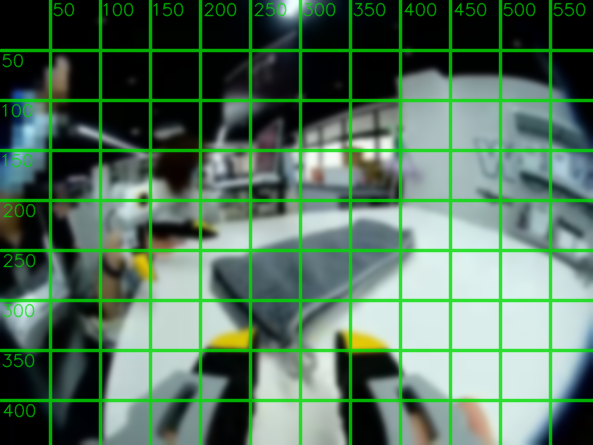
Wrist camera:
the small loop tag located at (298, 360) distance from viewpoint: 14.3 cm.
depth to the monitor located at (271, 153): 75.6 cm.
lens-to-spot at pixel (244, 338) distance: 9.0 cm.
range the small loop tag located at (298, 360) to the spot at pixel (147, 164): 692.6 cm.
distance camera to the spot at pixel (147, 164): 452.4 cm.
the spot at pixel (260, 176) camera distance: 86.6 cm.
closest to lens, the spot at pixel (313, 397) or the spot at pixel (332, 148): The spot at pixel (313, 397).
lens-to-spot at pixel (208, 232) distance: 34.4 cm.
